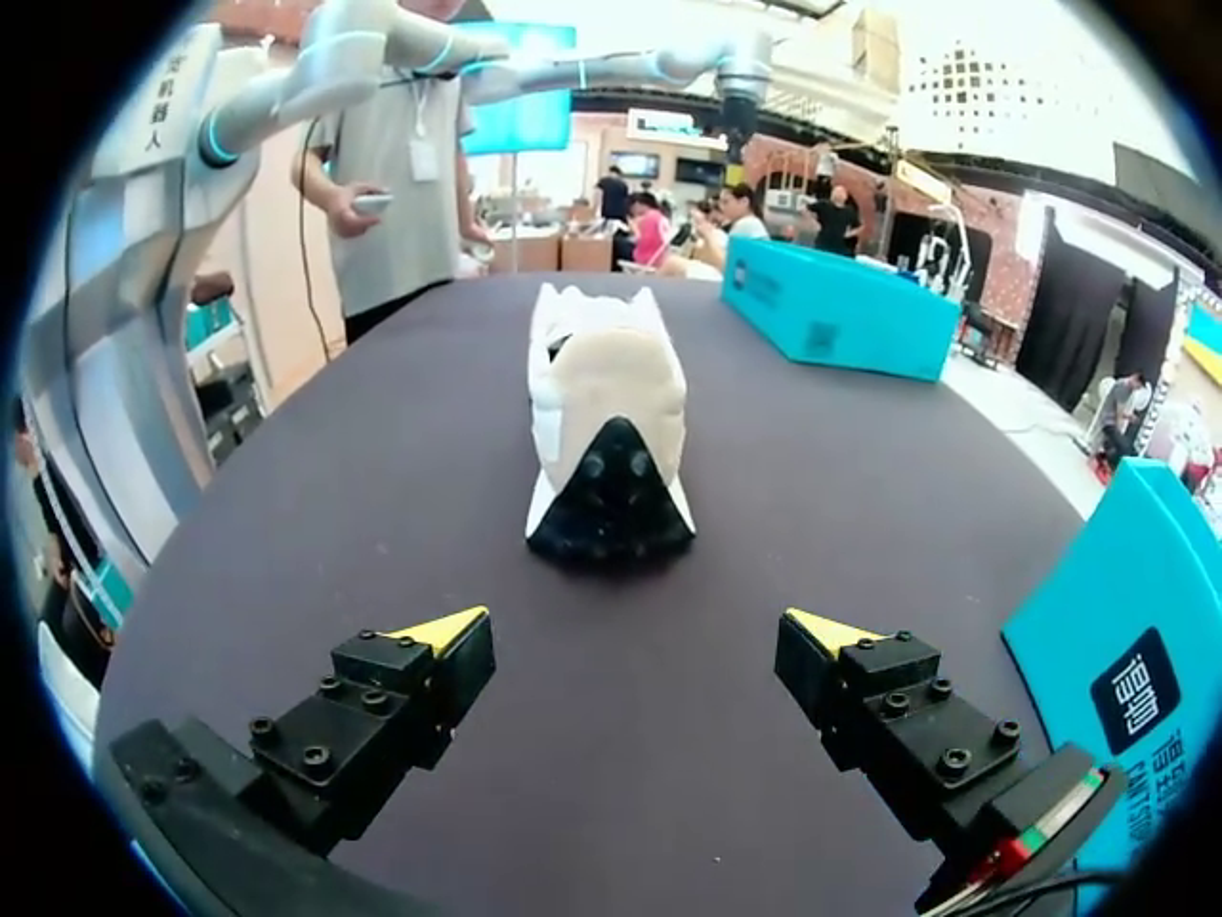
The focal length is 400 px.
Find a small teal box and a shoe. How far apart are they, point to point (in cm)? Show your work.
Small teal box: at (829, 310), depth ~ 44.6 cm
Shoe: at (608, 386), depth ~ 16.8 cm
Offset across the image ~ 31.0 cm
Depth offset = 44.6 - 16.8 = 27.8 cm
Straight-line distance = sqrt(offset across the image**2 + depth offset**2) = sqrt(31.0**2 + 27.8**2) = 41.6 cm
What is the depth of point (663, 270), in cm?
208.2
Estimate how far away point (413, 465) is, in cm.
26.9
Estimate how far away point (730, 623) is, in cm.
18.5
